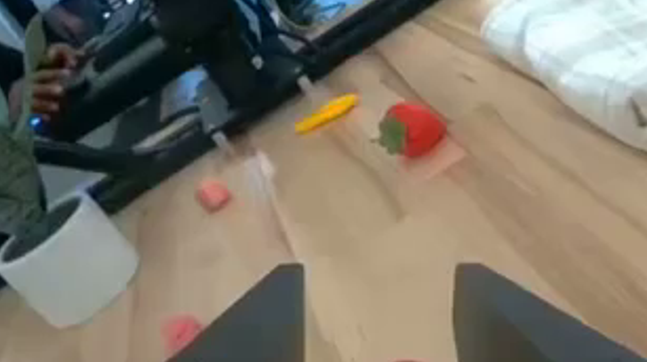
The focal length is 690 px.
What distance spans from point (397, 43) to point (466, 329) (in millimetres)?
623

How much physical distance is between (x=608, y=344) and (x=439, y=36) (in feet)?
1.960

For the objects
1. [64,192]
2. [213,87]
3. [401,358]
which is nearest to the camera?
[401,358]

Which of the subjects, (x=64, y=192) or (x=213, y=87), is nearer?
(x=64, y=192)

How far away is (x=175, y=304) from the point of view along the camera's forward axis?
50.4 centimetres

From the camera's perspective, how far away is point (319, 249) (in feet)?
1.506

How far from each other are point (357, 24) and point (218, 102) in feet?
0.594

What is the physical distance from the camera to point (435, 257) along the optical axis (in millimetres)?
386

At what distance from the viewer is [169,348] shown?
46.1 cm

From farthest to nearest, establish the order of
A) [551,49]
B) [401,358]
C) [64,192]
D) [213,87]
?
1. [213,87]
2. [64,192]
3. [551,49]
4. [401,358]

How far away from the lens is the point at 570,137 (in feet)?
1.340

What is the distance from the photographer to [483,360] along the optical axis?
91 mm

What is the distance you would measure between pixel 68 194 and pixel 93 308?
12.1 cm

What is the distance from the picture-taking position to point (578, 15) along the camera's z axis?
0.445 meters

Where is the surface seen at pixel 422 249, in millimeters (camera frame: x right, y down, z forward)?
(58, 40, 399)

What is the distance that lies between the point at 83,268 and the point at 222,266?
0.406 feet

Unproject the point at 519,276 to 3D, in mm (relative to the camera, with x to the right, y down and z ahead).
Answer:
(97, 47, 338)

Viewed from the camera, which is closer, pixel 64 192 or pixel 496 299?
pixel 496 299

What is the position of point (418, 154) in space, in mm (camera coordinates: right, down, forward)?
(68, -19, 489)

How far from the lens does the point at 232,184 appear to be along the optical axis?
632mm

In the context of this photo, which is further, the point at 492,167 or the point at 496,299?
the point at 492,167

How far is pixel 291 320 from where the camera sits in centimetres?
8.4

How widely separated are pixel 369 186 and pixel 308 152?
0.119 m
